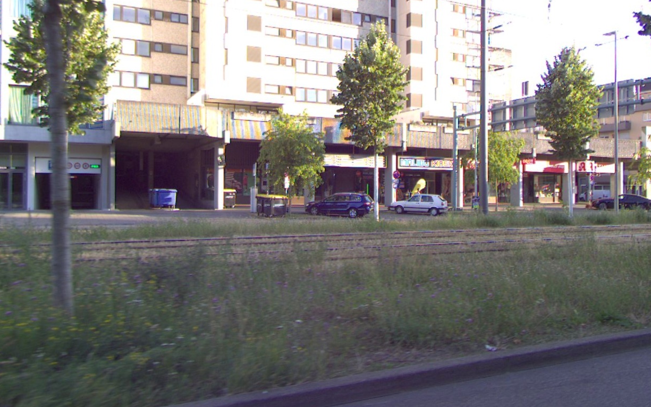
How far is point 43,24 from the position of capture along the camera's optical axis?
404 cm

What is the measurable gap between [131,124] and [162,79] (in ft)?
53.5

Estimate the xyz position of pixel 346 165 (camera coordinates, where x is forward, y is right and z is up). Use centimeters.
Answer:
(4818, 189, 340)

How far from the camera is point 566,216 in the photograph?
20829 mm

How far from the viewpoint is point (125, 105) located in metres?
31.1

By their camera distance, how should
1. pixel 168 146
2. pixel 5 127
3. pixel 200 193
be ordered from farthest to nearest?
pixel 168 146 > pixel 200 193 > pixel 5 127

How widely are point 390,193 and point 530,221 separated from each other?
80.0 ft

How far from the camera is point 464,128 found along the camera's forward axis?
1771 inches

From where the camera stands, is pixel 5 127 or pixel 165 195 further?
pixel 165 195

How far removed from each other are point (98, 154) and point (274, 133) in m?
12.7

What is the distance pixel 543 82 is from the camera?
75.2 ft

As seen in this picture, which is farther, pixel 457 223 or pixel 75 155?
pixel 75 155

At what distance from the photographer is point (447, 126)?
4423 cm

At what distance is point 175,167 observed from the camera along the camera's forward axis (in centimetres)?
5115

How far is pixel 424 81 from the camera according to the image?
56.1 meters

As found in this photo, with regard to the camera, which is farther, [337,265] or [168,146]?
[168,146]

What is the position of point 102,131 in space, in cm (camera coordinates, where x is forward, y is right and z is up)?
(3319, -1439, 447)

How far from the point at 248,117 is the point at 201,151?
24.8 feet

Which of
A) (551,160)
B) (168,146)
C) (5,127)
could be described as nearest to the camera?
(5,127)

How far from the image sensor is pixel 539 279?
6026mm

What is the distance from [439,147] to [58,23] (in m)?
46.5

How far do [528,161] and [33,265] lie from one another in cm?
5037

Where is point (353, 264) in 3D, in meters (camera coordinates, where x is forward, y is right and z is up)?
(6.84, 0.36, -0.76)
